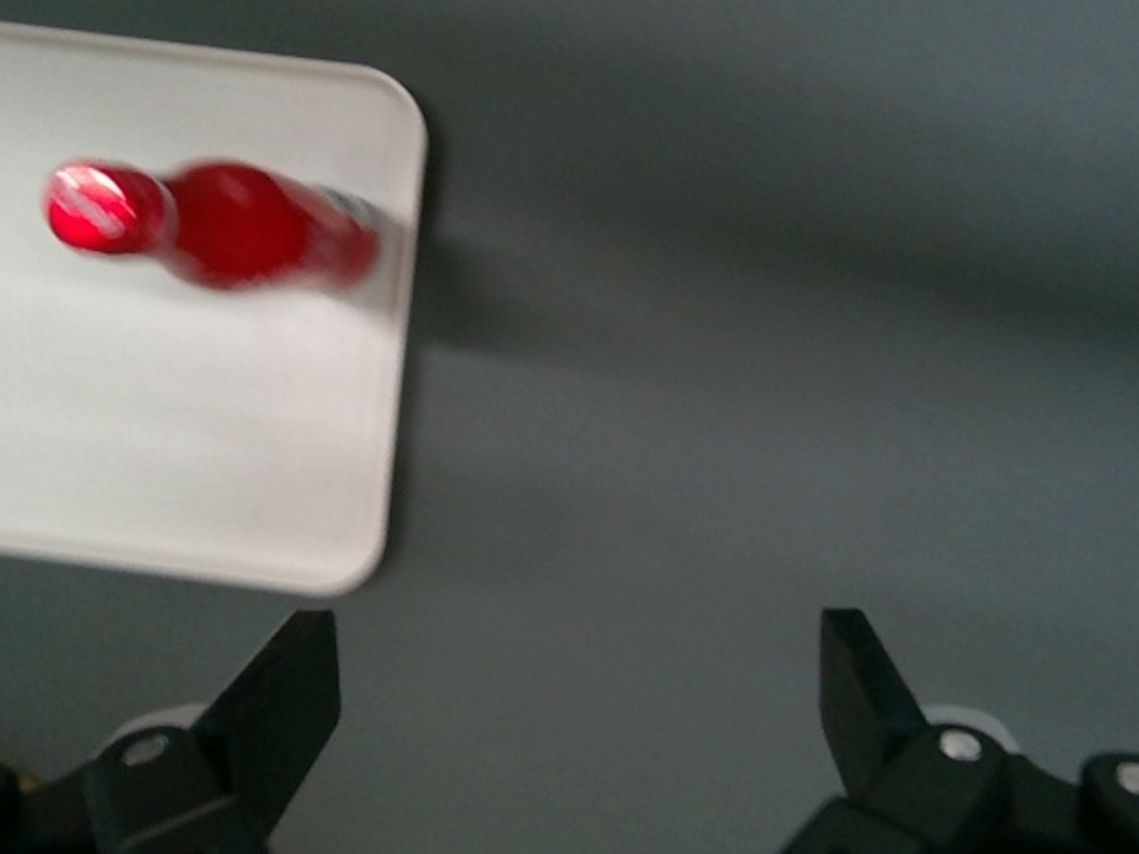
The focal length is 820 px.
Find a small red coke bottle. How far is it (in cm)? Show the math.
Position in the image: (224, 224)
Edges: (211, 160), (211, 286)
Span in the image = 286 - 160 = 126 px
True span ≈ 4.4 cm
Depth = focal length · true span / span in the image = 820 · 4.4 / 126 = 28.6 cm
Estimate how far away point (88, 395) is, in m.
0.424
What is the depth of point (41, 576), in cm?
43.2
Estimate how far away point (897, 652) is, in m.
0.428
